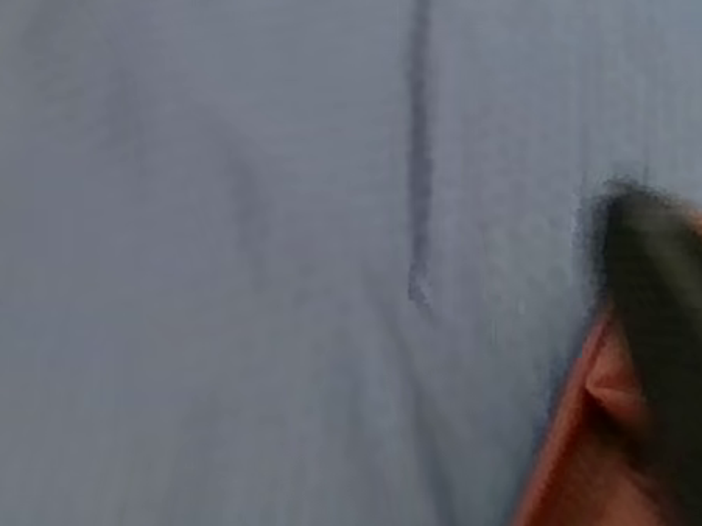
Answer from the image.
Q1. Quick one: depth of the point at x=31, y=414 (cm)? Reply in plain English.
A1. 24 centimetres, roughly.

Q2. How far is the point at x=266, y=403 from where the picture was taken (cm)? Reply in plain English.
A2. Roughly 26 centimetres.

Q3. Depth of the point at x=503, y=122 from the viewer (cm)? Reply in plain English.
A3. Its depth is about 32 centimetres.

